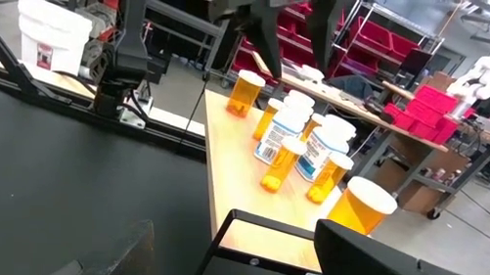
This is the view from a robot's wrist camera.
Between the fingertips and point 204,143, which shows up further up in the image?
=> Point 204,143 is further up in the image.
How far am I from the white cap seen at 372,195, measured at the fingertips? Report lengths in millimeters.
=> Estimated at 235 millimeters.
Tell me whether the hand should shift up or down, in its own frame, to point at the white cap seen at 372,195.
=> For pointing at the white cap seen at 372,195, the required vertical shift in the gripper's own frame is down.
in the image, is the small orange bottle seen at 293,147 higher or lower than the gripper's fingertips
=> In the image, the small orange bottle seen at 293,147 appears higher than the gripper's fingertips.
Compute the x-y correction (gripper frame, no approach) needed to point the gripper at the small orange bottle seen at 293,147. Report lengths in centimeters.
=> The gripper should go 8.4 centimeters to the right and 3.1 centimeters down.
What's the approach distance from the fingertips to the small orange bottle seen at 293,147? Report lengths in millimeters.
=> That'd be 224 millimeters.
